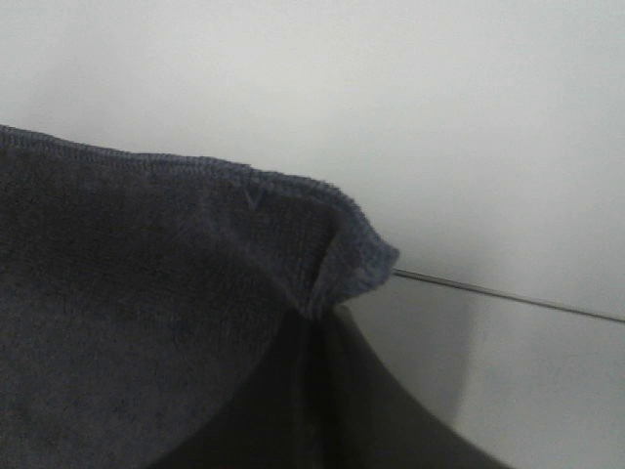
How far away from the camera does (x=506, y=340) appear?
207 millimetres

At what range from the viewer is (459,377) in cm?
20.5

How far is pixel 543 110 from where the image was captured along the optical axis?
0.790 feet

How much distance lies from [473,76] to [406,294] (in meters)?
0.12

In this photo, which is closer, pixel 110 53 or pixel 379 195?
pixel 379 195

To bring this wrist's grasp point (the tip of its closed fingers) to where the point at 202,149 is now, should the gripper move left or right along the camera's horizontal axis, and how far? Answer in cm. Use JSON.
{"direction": "left", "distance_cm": 6.3}

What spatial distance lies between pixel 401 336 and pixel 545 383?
0.193 ft

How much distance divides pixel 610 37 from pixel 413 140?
0.357ft

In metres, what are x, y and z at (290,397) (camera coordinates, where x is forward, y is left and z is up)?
(0.079, 0.004, -0.029)

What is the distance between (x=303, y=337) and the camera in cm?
10.1

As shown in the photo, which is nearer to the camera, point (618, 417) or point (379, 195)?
point (618, 417)

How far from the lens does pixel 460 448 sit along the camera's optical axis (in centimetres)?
6.5

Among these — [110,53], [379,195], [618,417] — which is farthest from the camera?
[110,53]

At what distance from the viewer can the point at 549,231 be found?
0.719ft

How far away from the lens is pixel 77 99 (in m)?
0.32

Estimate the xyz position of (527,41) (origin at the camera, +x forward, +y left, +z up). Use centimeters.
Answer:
(25.4, -11.1, 9.1)

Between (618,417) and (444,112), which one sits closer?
(618,417)

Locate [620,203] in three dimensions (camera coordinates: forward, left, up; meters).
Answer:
(0.217, -0.135, 0.006)

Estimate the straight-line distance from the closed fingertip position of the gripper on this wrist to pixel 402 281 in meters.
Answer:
0.11

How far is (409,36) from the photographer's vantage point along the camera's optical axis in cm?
27.1

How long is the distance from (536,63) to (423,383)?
0.17 meters

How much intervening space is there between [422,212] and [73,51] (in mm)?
261

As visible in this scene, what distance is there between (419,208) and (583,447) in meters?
0.12

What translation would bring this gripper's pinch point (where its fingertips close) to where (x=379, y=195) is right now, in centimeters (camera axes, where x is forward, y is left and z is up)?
(12.1, -3.3, 4.2)

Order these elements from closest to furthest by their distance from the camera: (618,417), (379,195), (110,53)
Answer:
1. (618,417)
2. (379,195)
3. (110,53)

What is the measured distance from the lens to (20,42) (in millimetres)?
349

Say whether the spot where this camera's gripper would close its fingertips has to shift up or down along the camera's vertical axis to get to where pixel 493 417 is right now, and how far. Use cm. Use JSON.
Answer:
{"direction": "down", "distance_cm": 4.8}
